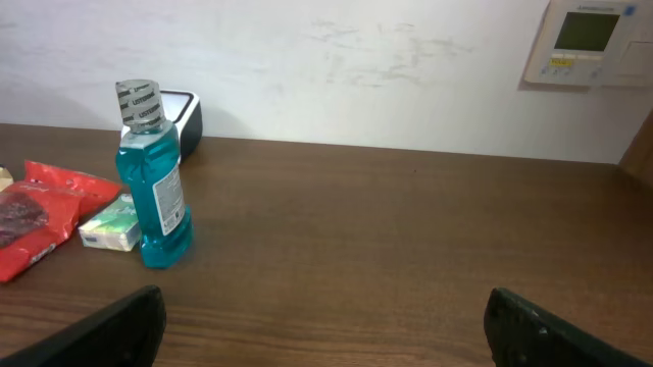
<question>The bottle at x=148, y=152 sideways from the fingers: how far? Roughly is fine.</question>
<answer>Around 15 centimeters to the left.</answer>
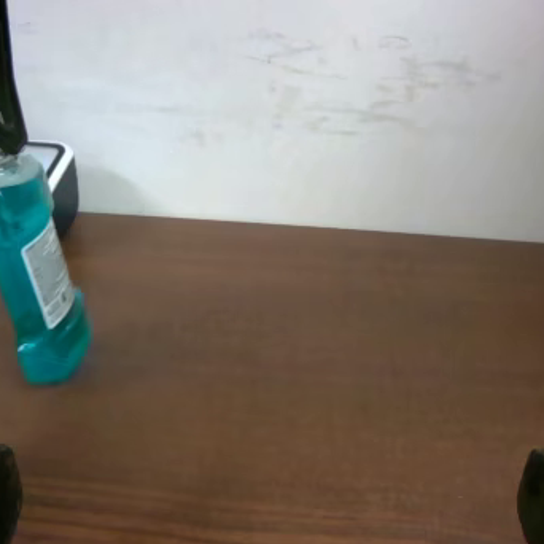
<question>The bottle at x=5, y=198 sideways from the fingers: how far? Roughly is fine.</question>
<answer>Around 14 centimeters to the left.</answer>
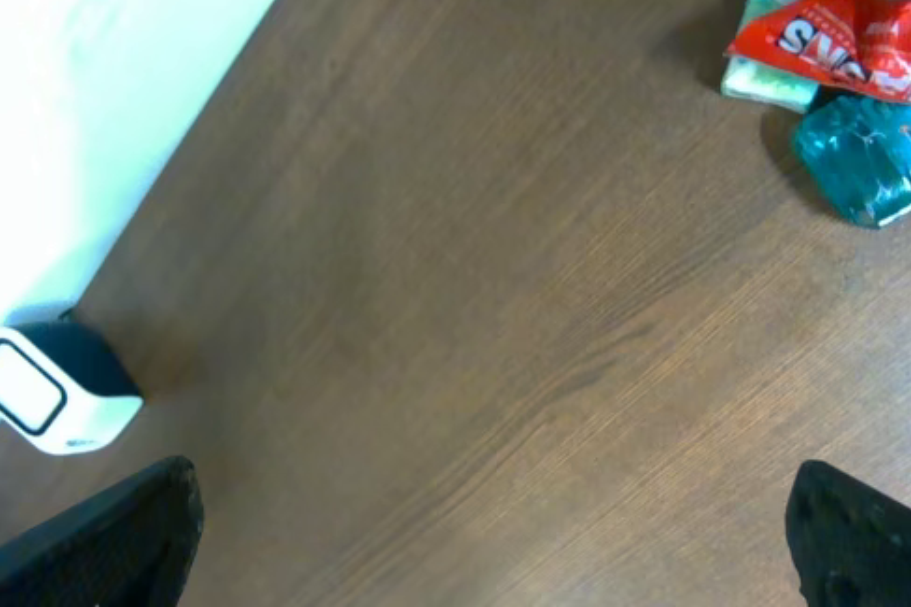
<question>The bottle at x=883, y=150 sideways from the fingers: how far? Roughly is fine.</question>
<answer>Around 21 centimeters to the right.</answer>
